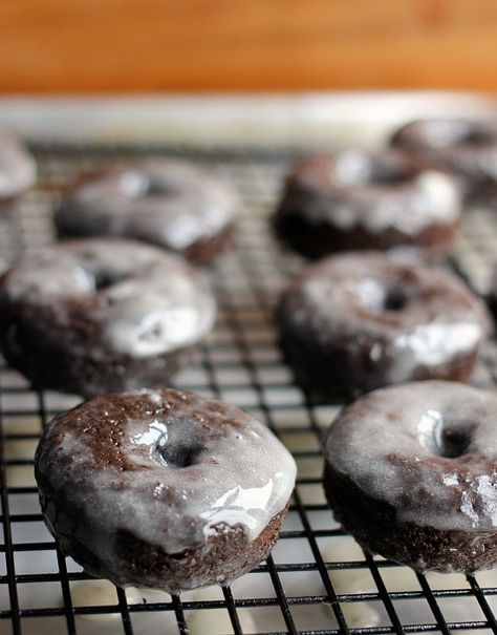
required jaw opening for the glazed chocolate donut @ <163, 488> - 0.073 m
